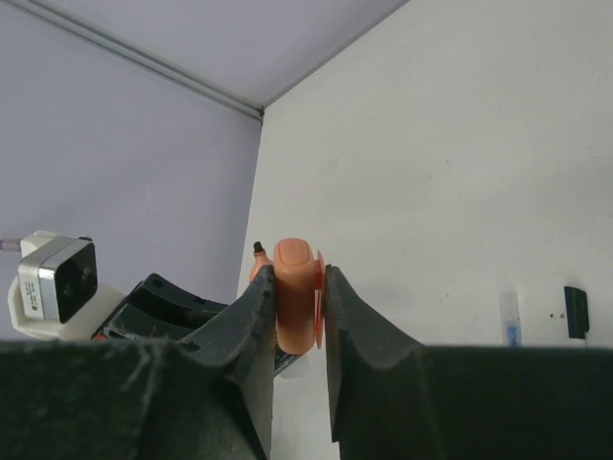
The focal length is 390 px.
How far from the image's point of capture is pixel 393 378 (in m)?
0.044

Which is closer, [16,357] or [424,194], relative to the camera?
[16,357]

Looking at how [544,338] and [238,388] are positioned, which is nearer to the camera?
[238,388]

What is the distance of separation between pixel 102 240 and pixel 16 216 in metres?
0.138

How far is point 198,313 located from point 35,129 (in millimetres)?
634

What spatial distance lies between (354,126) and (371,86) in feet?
0.222

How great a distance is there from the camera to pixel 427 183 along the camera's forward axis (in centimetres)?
46.8

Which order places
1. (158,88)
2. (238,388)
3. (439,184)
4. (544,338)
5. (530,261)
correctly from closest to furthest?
(238,388) → (544,338) → (530,261) → (439,184) → (158,88)

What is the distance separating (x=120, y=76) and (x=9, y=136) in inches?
9.58

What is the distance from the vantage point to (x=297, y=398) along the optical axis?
0.559m

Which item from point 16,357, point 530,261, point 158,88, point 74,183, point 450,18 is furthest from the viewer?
point 158,88

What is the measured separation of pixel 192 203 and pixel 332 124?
36.8cm

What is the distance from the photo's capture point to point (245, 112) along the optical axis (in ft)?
3.150

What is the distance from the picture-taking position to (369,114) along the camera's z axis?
0.594 meters

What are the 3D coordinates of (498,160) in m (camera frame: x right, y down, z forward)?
(0.201, -0.073, 0.401)

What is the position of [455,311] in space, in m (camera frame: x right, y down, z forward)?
(0.154, 0.084, 0.396)

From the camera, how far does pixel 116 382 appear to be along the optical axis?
0.106ft

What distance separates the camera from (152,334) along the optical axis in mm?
236

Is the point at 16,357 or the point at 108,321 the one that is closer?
the point at 16,357

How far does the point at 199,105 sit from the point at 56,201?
37.7 cm

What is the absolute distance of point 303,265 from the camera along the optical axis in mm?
130

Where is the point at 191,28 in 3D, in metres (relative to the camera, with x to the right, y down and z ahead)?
(-0.218, -0.384, 0.727)

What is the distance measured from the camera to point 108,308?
0.260 meters
